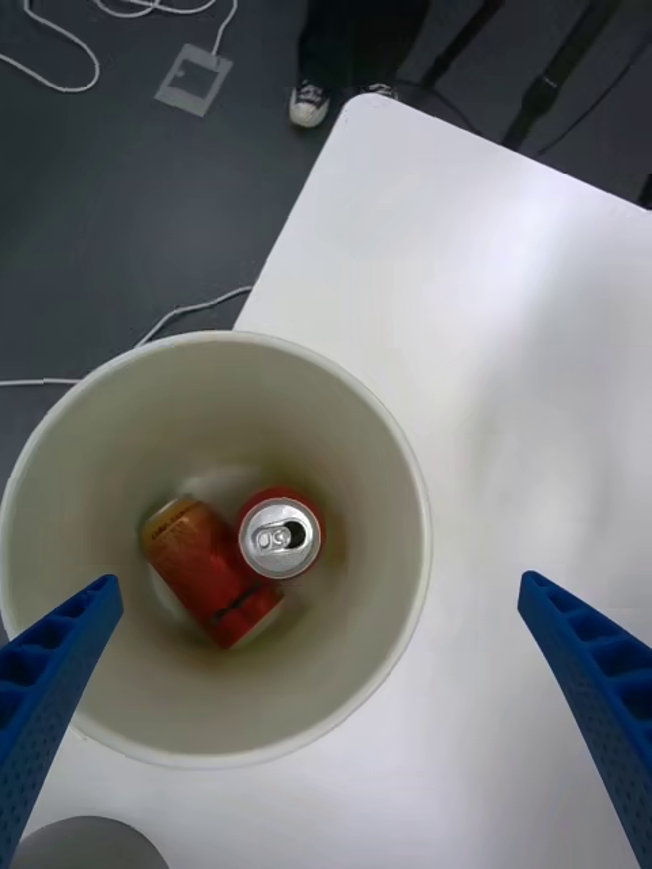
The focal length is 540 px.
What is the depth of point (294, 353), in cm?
28.7
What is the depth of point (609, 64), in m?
1.779
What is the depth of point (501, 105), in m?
1.660
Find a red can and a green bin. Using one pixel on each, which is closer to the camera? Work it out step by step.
Red can: pixel (283, 538), depth ≈ 34.7 cm
Green bin: pixel (389, 463), depth ≈ 30.0 cm
Depths: 30.0 < 34.7
Answer: green bin
